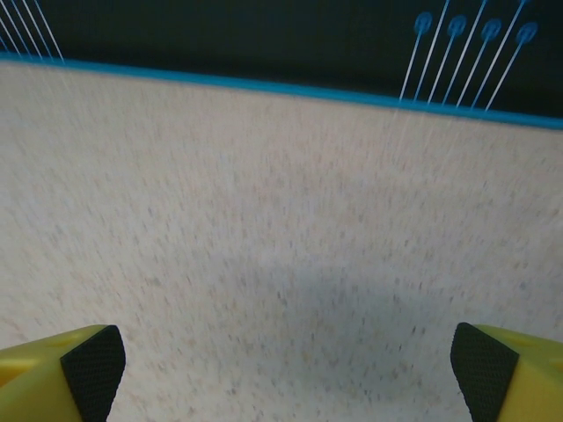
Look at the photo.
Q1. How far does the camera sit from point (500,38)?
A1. 382 millimetres

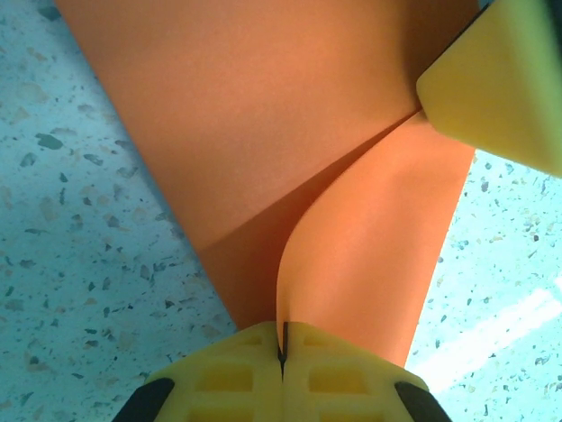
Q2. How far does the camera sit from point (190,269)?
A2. 87 millimetres

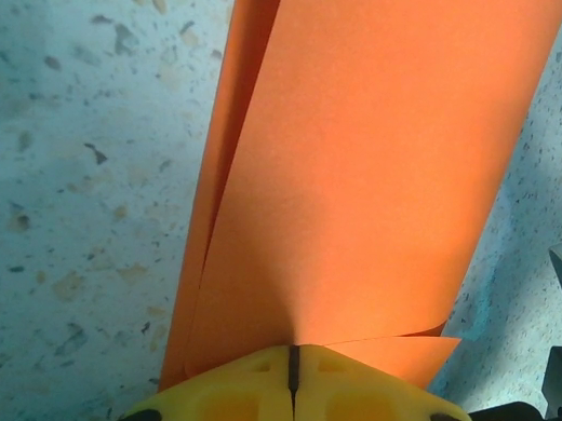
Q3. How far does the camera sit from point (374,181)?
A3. 92 millimetres

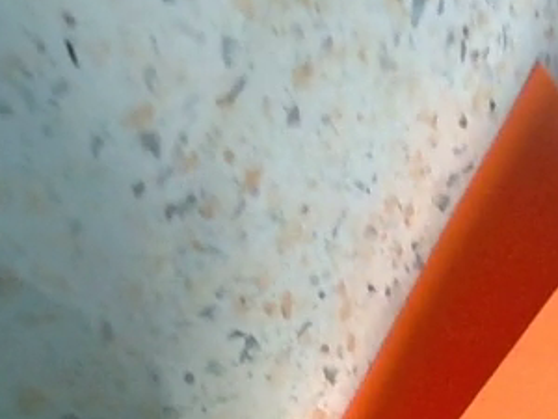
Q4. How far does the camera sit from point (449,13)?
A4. 99 millimetres

